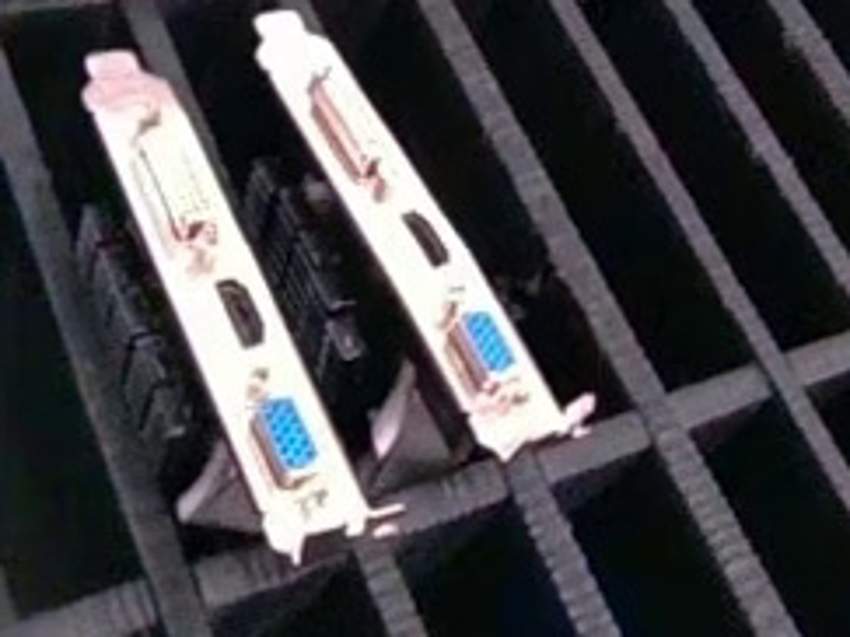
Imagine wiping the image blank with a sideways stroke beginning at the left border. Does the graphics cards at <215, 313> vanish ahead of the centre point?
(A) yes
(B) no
(A)

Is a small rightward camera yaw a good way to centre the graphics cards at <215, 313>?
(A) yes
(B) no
(B)

